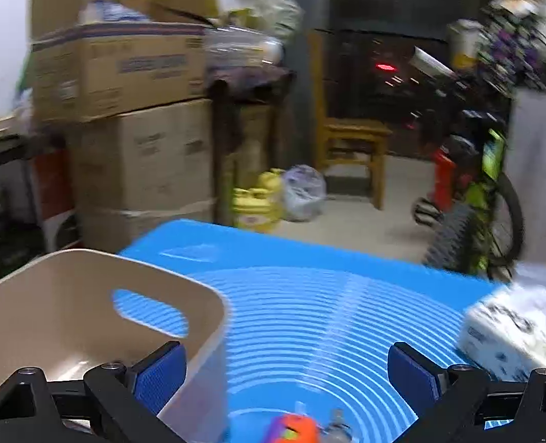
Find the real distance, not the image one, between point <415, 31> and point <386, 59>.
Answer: approx. 13.0 inches
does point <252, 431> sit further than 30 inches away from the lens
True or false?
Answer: false
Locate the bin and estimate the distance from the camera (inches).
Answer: <55, 310>, 12.2 inches
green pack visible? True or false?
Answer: false
